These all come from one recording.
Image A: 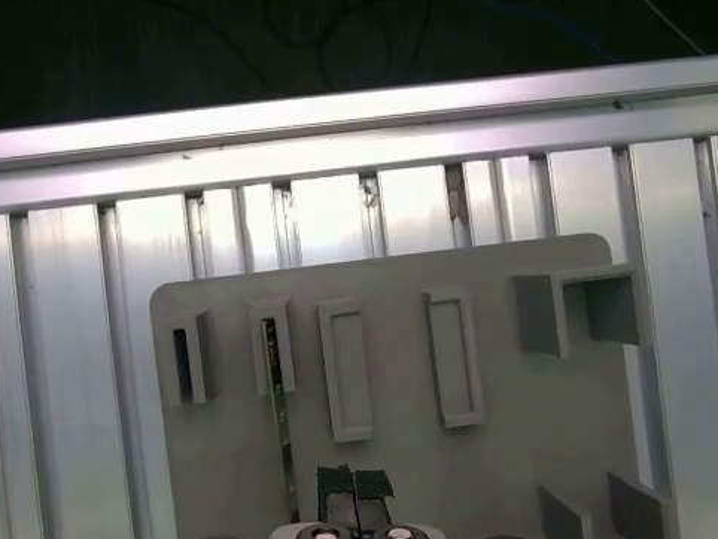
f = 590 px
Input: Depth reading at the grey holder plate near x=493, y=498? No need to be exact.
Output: Approx. 266 mm
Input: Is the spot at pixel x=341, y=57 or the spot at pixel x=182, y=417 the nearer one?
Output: The spot at pixel x=182, y=417
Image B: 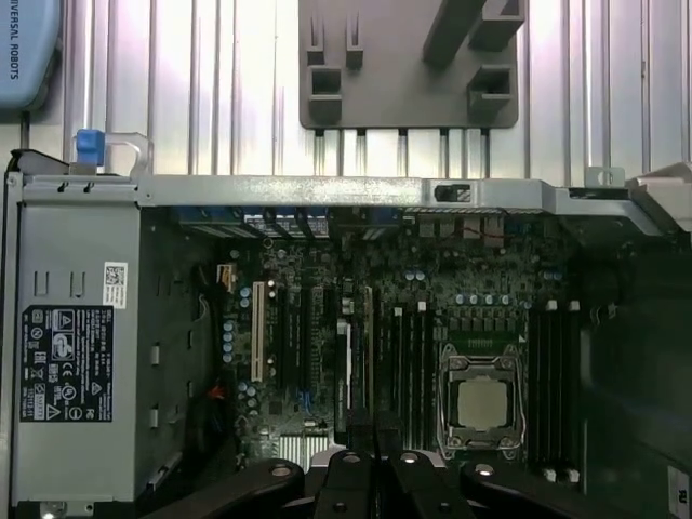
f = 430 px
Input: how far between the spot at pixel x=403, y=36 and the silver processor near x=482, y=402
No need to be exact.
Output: Approx. 346 mm
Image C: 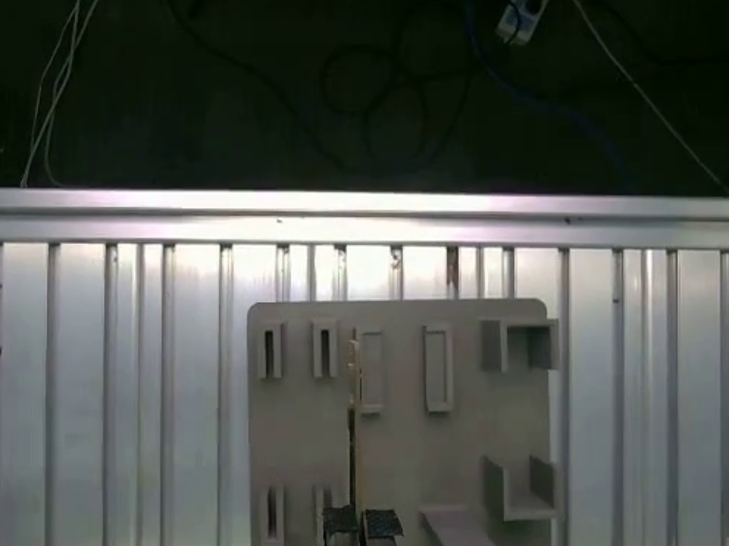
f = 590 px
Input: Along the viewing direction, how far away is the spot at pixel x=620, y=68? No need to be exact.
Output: Approx. 1355 mm
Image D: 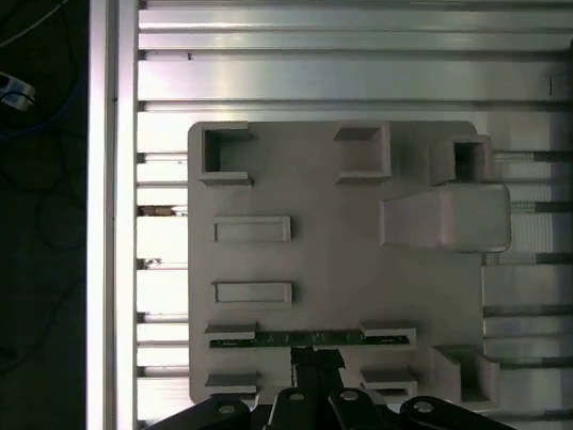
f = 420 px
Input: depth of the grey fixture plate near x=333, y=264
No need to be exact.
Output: Approx. 311 mm
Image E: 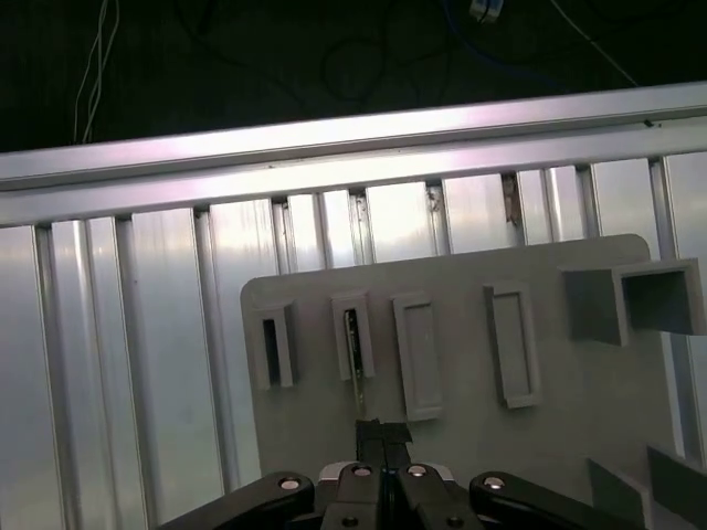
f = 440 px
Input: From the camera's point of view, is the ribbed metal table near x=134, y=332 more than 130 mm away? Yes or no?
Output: Yes
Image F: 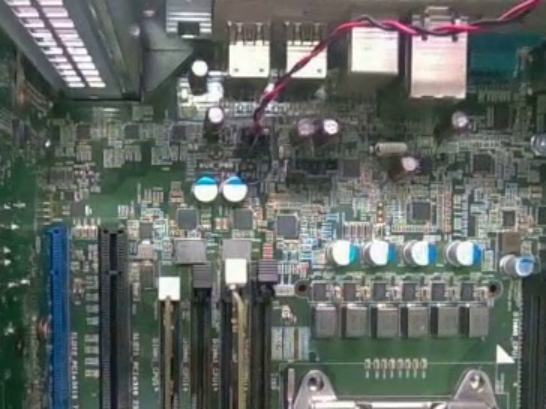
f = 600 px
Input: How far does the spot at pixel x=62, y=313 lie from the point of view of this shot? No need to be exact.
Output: Approx. 186 mm
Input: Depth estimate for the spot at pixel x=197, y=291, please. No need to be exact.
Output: Approx. 184 mm
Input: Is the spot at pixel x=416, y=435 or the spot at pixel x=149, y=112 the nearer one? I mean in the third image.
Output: The spot at pixel x=416, y=435
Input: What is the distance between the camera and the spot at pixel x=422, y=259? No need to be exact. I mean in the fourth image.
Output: Approx. 314 mm
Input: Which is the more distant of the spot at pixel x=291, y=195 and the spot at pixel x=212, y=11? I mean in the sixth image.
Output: The spot at pixel x=291, y=195
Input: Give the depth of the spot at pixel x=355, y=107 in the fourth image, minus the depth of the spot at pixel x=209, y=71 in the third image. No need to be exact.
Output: -932 mm
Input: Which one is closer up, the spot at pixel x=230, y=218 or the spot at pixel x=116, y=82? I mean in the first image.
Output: The spot at pixel x=230, y=218
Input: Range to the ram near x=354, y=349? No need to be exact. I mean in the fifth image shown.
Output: Approx. 195 mm
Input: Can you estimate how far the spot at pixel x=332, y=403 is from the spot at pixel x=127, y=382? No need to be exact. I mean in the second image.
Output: Approx. 190 mm
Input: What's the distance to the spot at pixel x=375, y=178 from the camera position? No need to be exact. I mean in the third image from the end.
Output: Approx. 286 mm
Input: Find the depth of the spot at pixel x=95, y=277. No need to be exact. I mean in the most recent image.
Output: Approx. 193 mm
